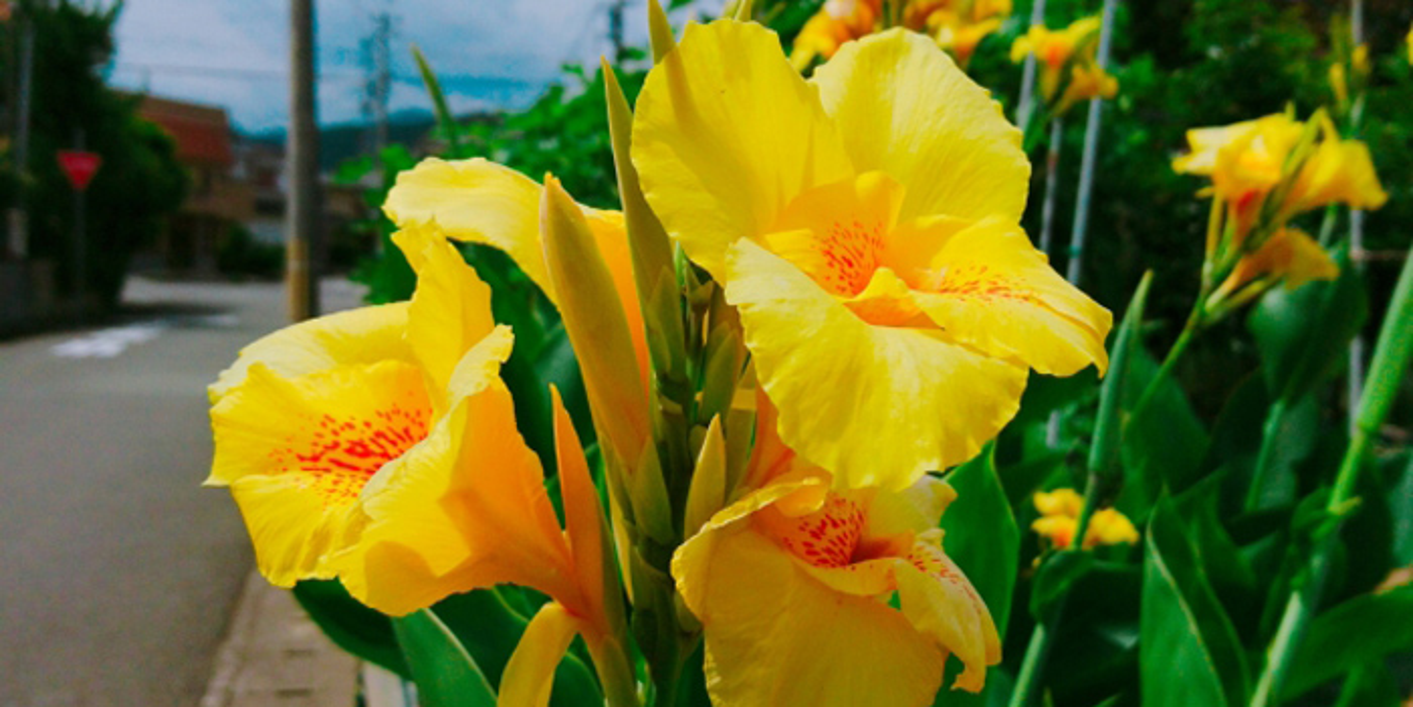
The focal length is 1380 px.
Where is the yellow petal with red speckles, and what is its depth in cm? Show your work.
Location: (864, 380)
Edge pixels: (727, 299), (980, 445)
Size in pixels = √((980 − 727)² + (445 − 299)²) = 292 px
Actual size ≈ 6.2 cm
Distance = focal length × actual size ÷ size in pixels = 1380 × 6.2 ÷ 292 = 29.3 cm
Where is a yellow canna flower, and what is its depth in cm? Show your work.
Location: (862, 241)
Edge pixels: (689, 27), (1004, 423)
Size in pixels = √((1004 − 689)² + (423 − 27)²) = 506 px
Actual size ≈ 12.0 cm
Distance = focal length × actual size ÷ size in pixels = 1380 × 12.0 ÷ 506 = 32.7 cm
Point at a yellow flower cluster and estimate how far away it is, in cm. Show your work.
Location: (1274, 196)
Edge pixels: (1210, 308), (1327, 116)
Size in pixels = √((1327 − 1210)² + (308 − 116)²) = 225 px
Actual size ≈ 10.2 cm
Distance = focal length × actual size ÷ size in pixels = 1380 × 10.2 ÷ 225 = 62.6 cm
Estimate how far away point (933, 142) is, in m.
0.352
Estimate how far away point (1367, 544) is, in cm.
68.1
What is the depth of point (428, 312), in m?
0.345
